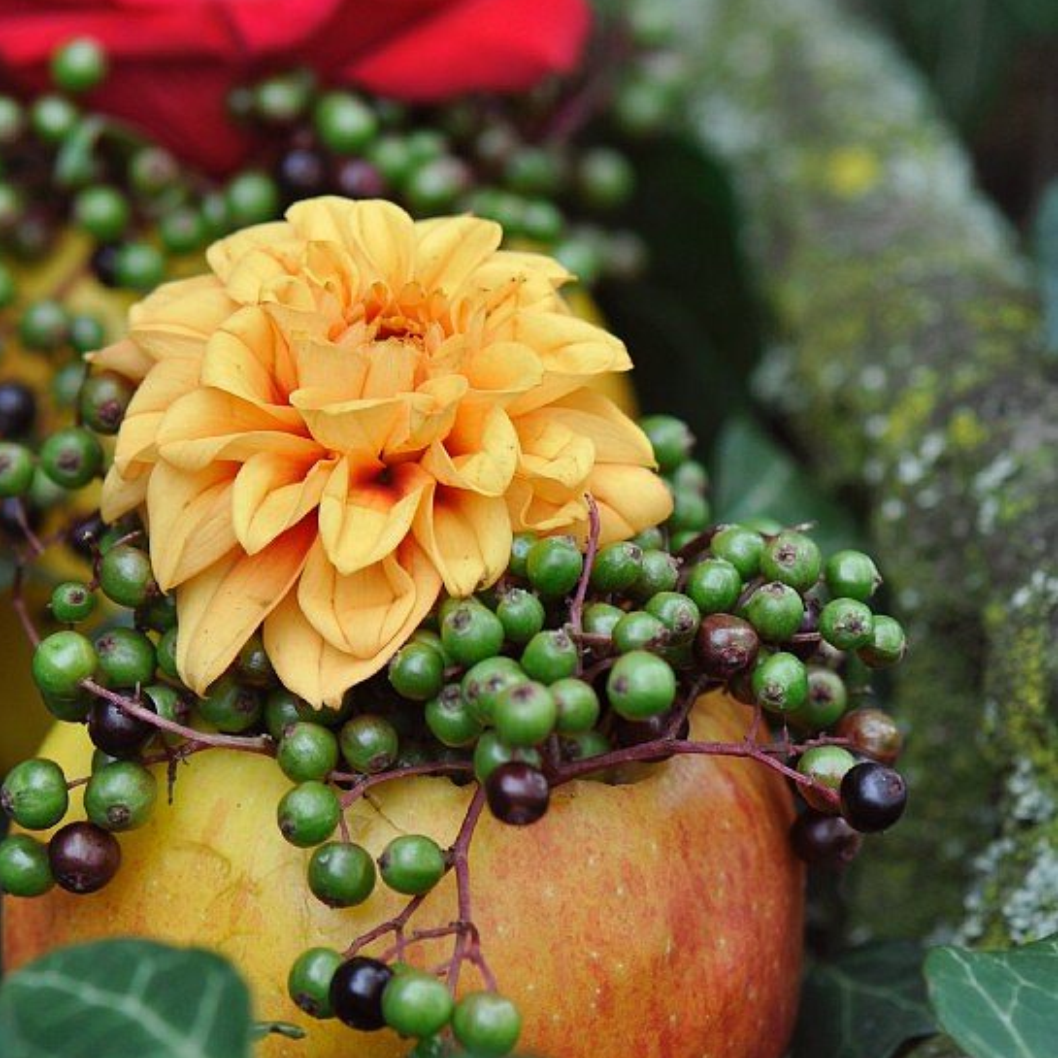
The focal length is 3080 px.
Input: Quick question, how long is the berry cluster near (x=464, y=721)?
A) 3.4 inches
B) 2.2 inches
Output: A
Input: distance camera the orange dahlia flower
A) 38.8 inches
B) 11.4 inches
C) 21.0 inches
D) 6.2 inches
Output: B
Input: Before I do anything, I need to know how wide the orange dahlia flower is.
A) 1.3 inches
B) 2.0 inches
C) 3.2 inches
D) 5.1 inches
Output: B
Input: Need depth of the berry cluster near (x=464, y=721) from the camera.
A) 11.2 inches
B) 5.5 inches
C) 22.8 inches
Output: A
